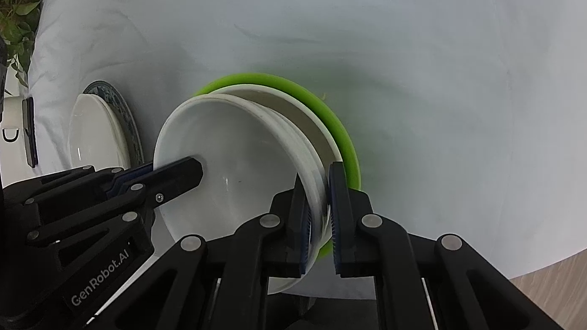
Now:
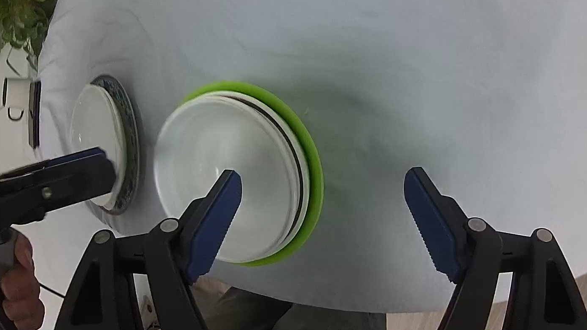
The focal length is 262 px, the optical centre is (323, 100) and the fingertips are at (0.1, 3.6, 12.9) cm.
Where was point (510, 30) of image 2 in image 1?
[518, 3]
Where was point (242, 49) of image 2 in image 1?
[248, 38]
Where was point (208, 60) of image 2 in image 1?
[212, 53]
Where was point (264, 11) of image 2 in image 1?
out of view
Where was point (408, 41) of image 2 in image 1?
[422, 17]
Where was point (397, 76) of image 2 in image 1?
[414, 54]
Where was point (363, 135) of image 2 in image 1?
[385, 116]
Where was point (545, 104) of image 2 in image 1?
[554, 75]
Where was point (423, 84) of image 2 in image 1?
[439, 61]
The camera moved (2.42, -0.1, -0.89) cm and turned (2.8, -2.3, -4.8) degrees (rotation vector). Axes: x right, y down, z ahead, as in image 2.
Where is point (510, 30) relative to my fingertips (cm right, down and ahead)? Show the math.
Same point in image 1: (518, 3)
Lens distortion: too large to triangulate
Depth ≈ 18.6 cm
Right of the camera ≈ 16.9 cm
Down from the camera ≈ -6.4 cm
Offset = (right, down, depth) - fingertips = (16.9, -6.4, 18.6) - (0.1, 3.6, 12.9) = (16.8, -10.0, 5.7) cm
Between the fingers? no
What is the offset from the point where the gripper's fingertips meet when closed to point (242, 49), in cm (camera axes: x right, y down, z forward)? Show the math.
Same point in image 1: (248, 38)
Lens distortion: small
With the camera's turn undone = (248, 38) rotated by (-2.8, 2.3, 4.8) degrees = (265, 46)
Shift in x = 265 - 242 = 23 px
Pixels from centre = 265 - 323 = -58 px
Depth = (focal length × move right - pixels from centre × move ahead) / shift = (262 × 2.42 - (-58) × (-0.89)) / 23 = (634.04 - 51.62) / 23 = 582.42 / 23 = 25.3 cm
Right of the camera ≈ -8.3 cm
Down from the camera ≈ -5.2 cm
Offset = (right, down, depth) - fingertips = (-8.3, -5.2, 25.3) - (0.1, 3.6, 12.9) = (-8.4, -8.8, 12.4) cm
Between the fingers? no
